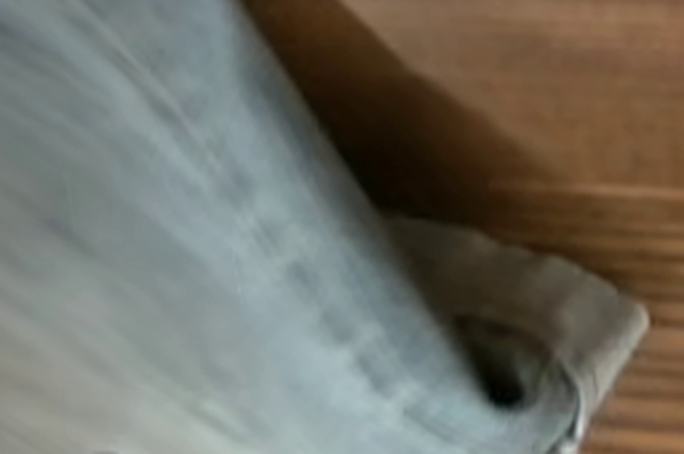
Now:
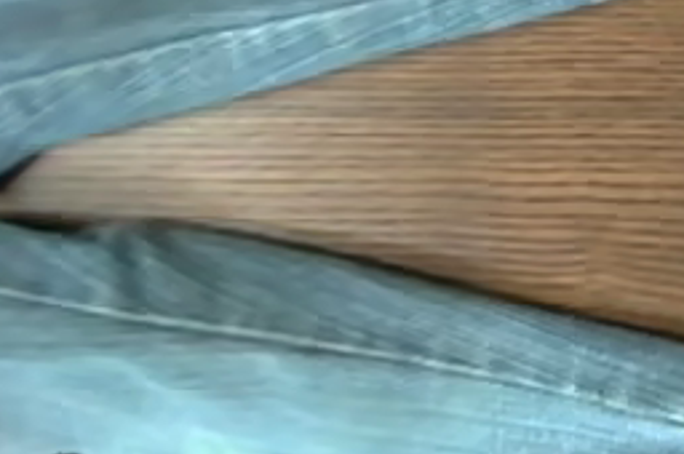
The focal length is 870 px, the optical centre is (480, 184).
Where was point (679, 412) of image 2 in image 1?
out of view
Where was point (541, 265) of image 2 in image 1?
out of view
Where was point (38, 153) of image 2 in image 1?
out of view
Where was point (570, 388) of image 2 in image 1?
out of view
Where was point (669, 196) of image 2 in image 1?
out of view
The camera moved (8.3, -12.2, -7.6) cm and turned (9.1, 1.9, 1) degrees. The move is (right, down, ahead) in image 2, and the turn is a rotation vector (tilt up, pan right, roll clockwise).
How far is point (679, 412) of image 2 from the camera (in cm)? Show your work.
In image 1: out of view, so can't triangulate
Estimated depth ≈ 19.5 cm
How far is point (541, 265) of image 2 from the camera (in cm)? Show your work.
In image 1: out of view, so can't triangulate
Estimated depth ≈ 20.0 cm
